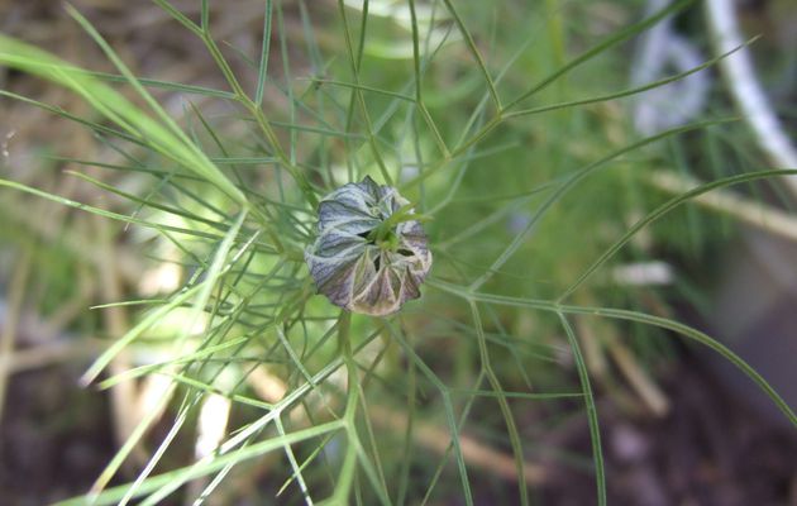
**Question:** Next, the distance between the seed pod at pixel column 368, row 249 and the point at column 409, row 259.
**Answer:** 5 mm

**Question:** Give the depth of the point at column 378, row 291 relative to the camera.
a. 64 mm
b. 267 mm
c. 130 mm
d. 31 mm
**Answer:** c

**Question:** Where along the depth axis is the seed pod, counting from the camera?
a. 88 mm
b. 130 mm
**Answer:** b

